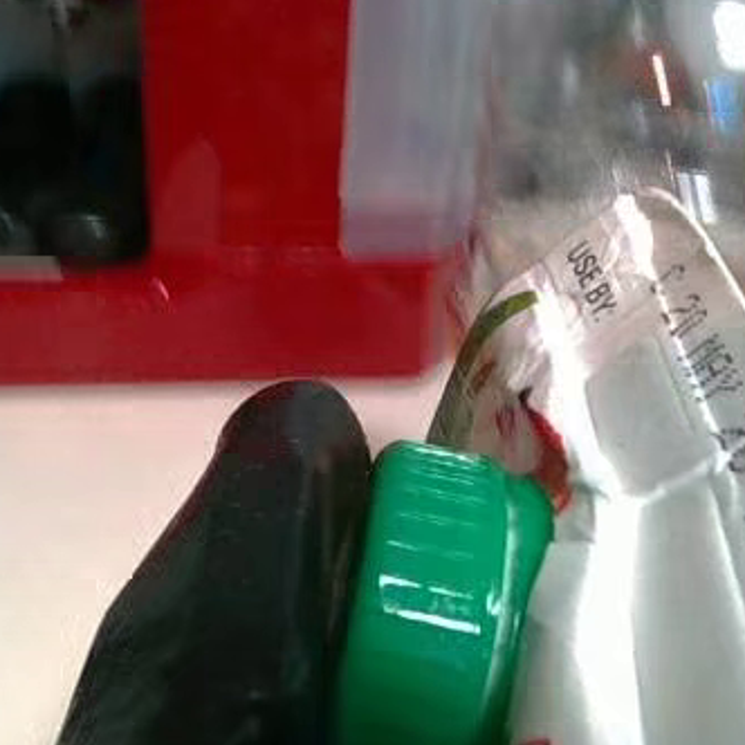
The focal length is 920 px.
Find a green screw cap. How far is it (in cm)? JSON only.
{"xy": [461, 530], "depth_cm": 7.1}
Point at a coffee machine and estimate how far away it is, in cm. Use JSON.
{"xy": [241, 209], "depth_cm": 30.4}
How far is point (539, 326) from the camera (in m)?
0.11
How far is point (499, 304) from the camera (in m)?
0.12
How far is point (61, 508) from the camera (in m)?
0.26
